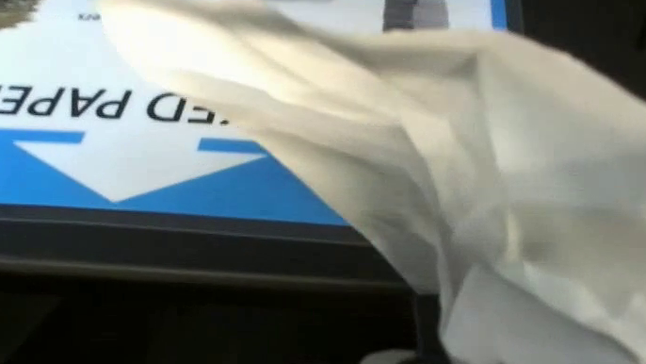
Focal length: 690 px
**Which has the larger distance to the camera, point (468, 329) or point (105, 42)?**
point (105, 42)

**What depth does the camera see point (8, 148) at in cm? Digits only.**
26.1

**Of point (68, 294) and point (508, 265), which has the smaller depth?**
point (508, 265)

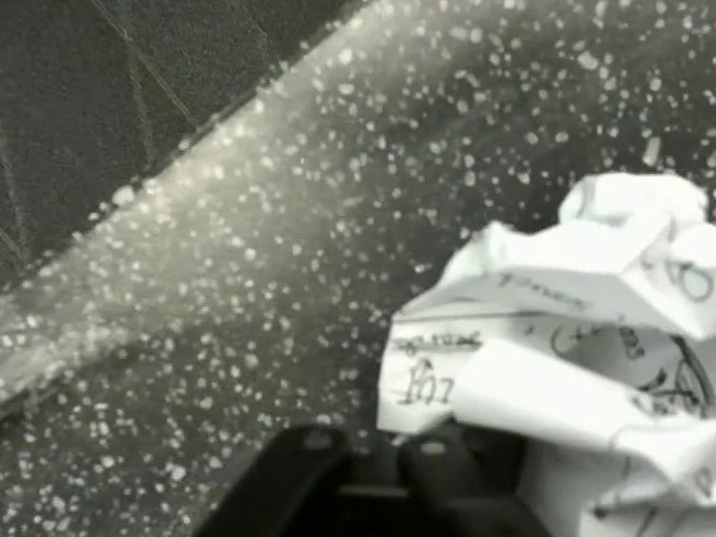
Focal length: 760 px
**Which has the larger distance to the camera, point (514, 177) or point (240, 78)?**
point (240, 78)

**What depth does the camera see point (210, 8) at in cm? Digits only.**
97.5

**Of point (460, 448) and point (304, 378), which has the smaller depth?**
point (460, 448)

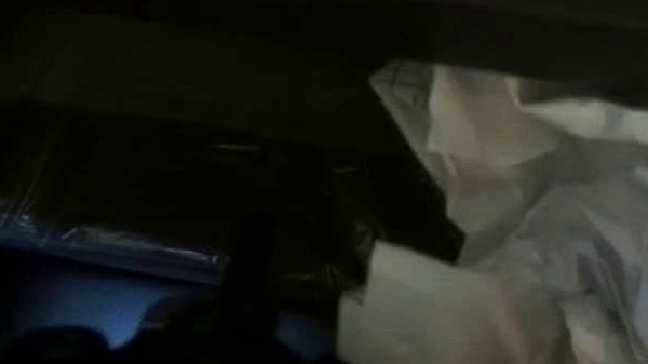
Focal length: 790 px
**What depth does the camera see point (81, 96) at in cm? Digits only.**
50.8

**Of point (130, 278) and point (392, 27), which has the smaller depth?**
point (392, 27)

